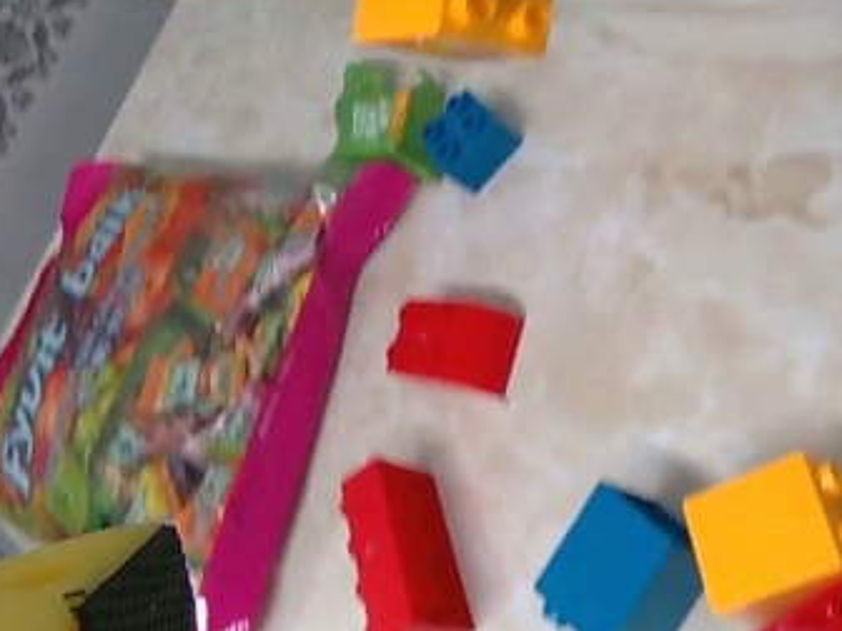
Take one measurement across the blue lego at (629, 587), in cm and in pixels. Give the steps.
Physical span ≈ 4.2 cm
Edges: (562, 544), (682, 621)
Span in pixels = sqrt((682 - 562)^2 + (621 - 544)^2) = 143 px
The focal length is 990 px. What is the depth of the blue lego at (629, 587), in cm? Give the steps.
Depth = focal length * physical span / span in pixels = 990 * 4.2 / 143 = 29.1 cm
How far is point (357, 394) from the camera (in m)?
0.421
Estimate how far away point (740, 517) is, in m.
0.264
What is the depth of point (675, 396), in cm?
32.8
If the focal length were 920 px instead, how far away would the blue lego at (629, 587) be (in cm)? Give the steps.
Depth = focal length * physical span / span in pixels = 920 * 4.2 / 143 = 27.0 cm
